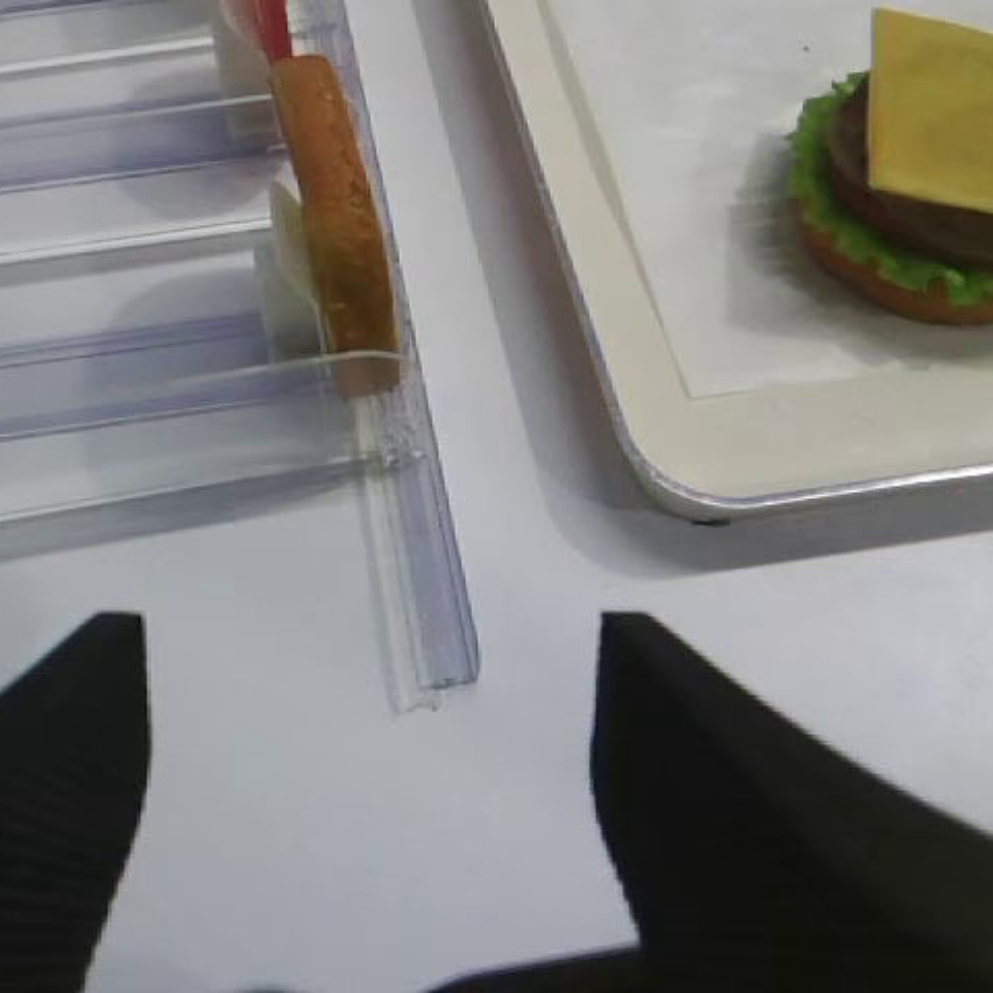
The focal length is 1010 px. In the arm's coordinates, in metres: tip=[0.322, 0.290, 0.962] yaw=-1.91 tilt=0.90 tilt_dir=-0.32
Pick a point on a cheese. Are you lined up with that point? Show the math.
Cheese: at (948, 129)
Going straight down, the gripper lands at: (385, 875)
Error right in the picture ≈ 0.180 m
Error up in the picture ≈ 0.206 m
Picture right, in the arm's axes = (cos(yaw), sin(yaw)) = (cos(-1.91), sin(-1.91)) = (-0.333, -0.943)
Picture up, in the arm's axes = (-sin(yaw), cos(yaw)) = (0.943, -0.333)
Move = error right * picture right + error up * picture up = 0.180 * (-0.333, -0.943) + 0.206 * (0.943, -0.333) = (0.134, -0.238) m
Target = tip + move = (0.322, 0.290) + (0.134, -0.238) = (0.456, 0.052) m
Length of the move = sqrt(0.134^2 + (-0.238)^2) = 0.273 m
Lined up (within 0.02 m)? 0.273 >= 0.02, so no
